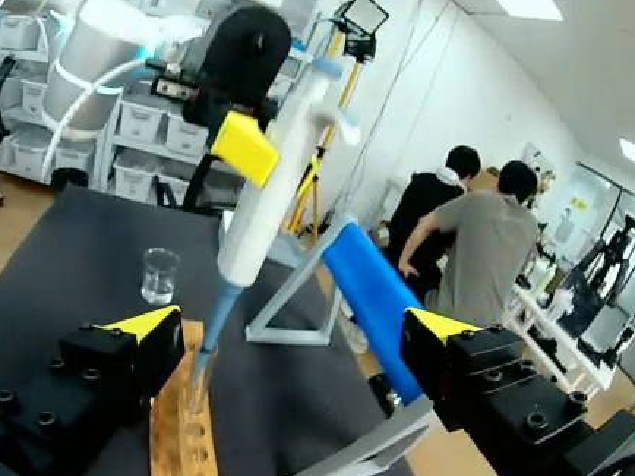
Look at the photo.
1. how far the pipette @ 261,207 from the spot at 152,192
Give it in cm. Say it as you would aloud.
Two hundred three centimetres.
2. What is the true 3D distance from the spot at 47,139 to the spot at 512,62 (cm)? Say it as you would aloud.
Four hundred sixty-five centimetres.
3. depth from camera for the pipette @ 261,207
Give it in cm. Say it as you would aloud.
Seventeen centimetres.
